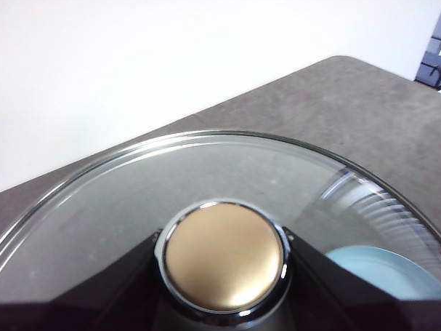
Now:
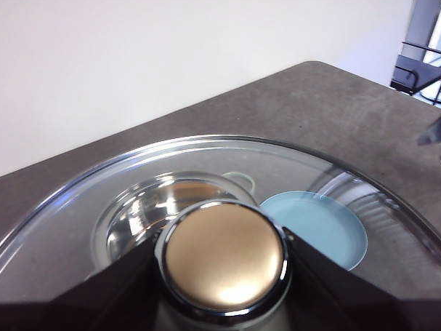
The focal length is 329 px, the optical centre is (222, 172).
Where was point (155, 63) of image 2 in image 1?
[155, 60]
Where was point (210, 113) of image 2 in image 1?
[223, 122]
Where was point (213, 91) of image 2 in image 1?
[225, 93]
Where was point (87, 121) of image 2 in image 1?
[65, 137]
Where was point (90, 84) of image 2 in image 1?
[67, 89]
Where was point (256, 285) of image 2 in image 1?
moved
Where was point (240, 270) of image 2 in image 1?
moved
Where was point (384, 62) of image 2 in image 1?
[412, 58]
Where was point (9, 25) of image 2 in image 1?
out of view
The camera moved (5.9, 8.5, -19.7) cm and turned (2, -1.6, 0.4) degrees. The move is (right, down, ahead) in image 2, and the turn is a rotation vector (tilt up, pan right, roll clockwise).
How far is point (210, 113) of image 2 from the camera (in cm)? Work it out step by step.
In image 1: (223, 122)
Lens distortion: small
With the camera's turn undone = (223, 122) rotated by (-2, 1.6, -0.4) degrees = (232, 134)
Shift in x = 232 − 210 = 22 px
Pixels from centre = 232 − 222 = 10 px
Depth = (focal length × move right − pixels from centre × move ahead) ÷ shift = (329 × 5.9 − 10 × (-19.7)) ÷ 22 = (1941.1 − (-197)) ÷ 22 = 2138.1 ÷ 22 = 97.2 cm
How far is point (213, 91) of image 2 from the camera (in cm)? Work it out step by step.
In image 1: (225, 93)
Lens distortion: small
With the camera's turn undone = (225, 93) rotated by (-2, 1.6, -0.4) degrees = (234, 105)
Shift in x = 234 − 213 = 21 px
Pixels from centre = 234 − 222 = 12 px
Depth = (focal length × move right − pixels from centre × move ahead) ÷ shift = (329 × 5.9 − 12 × (-19.7)) ÷ 21 = (1941.1 − (-236.4)) ÷ 21 = 2177.5 ÷ 21 = 103.7 cm
